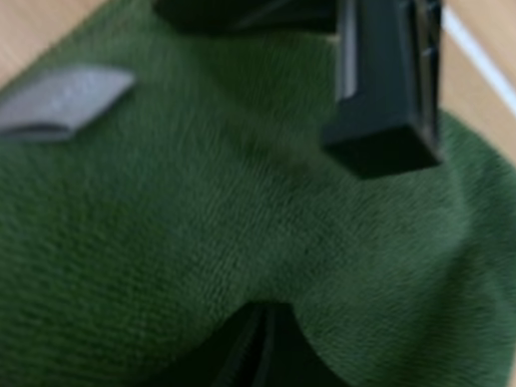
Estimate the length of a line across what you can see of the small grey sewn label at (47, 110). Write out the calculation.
Real size: about 4.2 cm
Opposite edges: (4, 138), (116, 68)
Size in the image = sqrt((116 - 4)^2 + (138 - 68)^2) = 132 px
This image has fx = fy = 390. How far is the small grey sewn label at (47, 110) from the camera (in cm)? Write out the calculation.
Distance from the camera = focal length * real size / size in the image = 390 * 4.2 / 132 = 12.4 cm
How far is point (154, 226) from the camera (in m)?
0.123
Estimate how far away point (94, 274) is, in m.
0.111
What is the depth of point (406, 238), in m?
0.172
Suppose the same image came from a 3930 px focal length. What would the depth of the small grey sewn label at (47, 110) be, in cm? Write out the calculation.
Distance from the camera = focal length * real size / size in the image = 3930 * 4.2 / 132 = 125.0 cm
